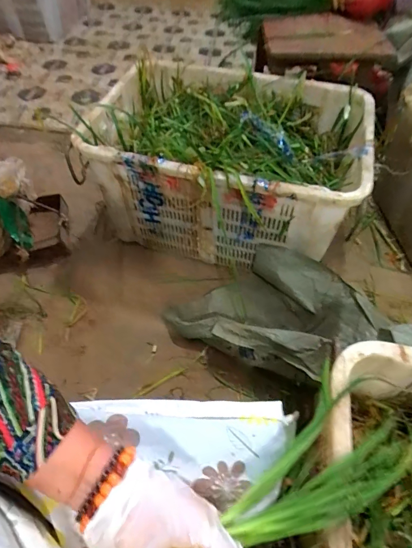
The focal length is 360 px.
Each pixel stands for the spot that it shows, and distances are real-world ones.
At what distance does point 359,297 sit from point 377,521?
1.718ft

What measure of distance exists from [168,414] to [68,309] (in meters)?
0.68

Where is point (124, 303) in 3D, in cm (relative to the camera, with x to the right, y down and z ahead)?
(-23.2, 8.3, 101.5)

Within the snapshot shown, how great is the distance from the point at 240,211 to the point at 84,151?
0.41m

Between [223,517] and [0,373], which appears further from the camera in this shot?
[223,517]

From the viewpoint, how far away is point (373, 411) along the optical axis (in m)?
0.60

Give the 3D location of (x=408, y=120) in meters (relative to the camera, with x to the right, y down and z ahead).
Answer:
(0.594, -0.451, 1.044)

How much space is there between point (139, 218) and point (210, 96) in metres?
0.47

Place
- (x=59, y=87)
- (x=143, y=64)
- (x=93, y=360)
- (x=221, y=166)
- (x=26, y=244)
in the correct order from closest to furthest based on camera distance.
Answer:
(x=221, y=166) < (x=93, y=360) < (x=26, y=244) < (x=143, y=64) < (x=59, y=87)

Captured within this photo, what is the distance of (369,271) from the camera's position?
108.5cm

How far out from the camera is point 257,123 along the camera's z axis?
0.97 meters

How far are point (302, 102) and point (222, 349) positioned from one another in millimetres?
784

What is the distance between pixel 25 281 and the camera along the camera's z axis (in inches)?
41.35

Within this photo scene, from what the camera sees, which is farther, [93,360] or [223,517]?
[93,360]

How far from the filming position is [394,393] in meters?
0.59

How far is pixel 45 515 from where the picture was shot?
0.30 meters

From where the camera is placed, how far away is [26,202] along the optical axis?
3.436 feet

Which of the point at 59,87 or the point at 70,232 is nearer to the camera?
the point at 70,232

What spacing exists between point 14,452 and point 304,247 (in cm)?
79.2

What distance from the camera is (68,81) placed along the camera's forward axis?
1979mm

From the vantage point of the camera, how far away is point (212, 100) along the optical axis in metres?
1.15

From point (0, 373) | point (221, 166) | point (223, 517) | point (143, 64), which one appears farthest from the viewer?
point (143, 64)

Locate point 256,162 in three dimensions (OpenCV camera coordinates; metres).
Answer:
(0.126, -0.279, 0.892)
